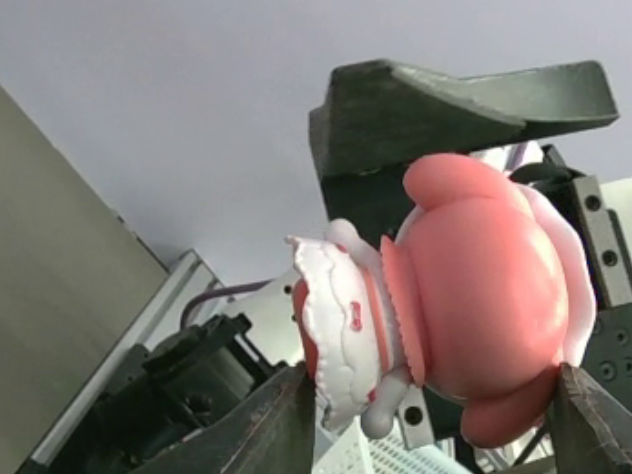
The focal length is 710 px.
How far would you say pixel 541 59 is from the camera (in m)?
0.729

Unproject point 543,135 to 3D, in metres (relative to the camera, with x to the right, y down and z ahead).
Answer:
(0.070, -0.031, 0.215)

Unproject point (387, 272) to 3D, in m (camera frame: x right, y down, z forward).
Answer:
(0.014, 0.007, 0.137)

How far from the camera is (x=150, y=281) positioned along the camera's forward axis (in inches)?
30.58

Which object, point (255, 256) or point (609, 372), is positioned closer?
point (609, 372)

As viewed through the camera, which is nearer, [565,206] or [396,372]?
[396,372]

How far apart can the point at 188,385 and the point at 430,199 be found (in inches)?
15.97

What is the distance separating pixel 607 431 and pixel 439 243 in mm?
50

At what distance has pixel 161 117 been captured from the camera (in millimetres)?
802

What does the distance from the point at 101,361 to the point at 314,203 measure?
301 millimetres

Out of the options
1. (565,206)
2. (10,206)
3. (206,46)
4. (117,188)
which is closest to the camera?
(565,206)

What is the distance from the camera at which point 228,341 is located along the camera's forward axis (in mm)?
520

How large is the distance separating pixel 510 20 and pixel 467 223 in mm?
645

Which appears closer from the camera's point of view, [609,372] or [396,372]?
[396,372]

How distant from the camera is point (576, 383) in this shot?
0.399 ft

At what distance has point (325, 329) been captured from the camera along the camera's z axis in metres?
0.130

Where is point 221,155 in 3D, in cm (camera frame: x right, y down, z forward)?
(-10.1, -8.7, 81.3)

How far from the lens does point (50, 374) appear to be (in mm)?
583

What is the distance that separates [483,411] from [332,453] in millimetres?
652

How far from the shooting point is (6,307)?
0.589m

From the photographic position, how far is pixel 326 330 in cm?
13.0

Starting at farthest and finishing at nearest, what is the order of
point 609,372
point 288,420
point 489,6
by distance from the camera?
point 489,6 → point 609,372 → point 288,420

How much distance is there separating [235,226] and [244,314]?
320 millimetres
